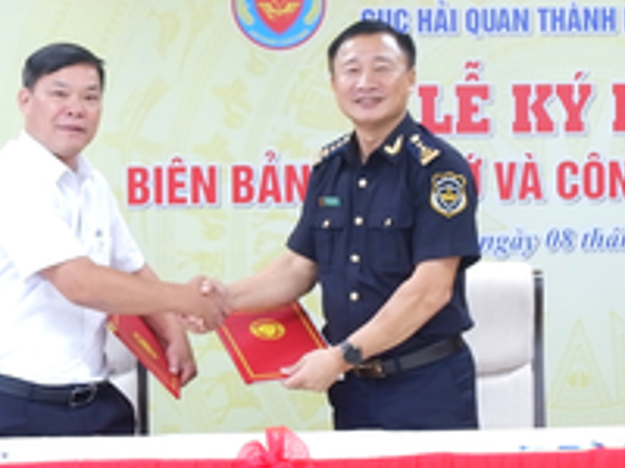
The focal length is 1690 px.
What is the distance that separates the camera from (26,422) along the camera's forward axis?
3.80m

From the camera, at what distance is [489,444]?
11.0ft

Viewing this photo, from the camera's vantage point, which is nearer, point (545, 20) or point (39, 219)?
point (39, 219)

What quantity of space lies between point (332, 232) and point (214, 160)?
1562 millimetres

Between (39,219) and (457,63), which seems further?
(457,63)

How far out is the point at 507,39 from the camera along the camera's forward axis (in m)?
5.73

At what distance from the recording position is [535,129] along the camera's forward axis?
5748 mm

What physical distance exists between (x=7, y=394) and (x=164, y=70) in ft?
6.77

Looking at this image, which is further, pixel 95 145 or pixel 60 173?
pixel 95 145

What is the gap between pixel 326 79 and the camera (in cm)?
567

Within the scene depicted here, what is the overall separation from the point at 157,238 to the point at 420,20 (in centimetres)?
115

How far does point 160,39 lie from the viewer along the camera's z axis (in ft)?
18.5

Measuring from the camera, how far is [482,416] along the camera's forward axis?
4.51 meters

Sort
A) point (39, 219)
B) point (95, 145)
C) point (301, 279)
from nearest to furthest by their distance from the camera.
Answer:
point (39, 219) → point (301, 279) → point (95, 145)

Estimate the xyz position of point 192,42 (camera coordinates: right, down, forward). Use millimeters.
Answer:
(-405, -646, 5648)

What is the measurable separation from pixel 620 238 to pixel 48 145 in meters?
2.56

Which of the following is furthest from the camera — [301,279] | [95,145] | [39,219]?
[95,145]

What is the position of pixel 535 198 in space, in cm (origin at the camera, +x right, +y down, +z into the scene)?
(75, -12, 576)

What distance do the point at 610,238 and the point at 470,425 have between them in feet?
6.00

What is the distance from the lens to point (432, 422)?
402 cm

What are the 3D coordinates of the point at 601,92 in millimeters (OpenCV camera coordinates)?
(972, -481, 5770)

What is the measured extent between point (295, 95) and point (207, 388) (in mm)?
1033

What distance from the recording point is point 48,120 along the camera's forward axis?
3.79 m
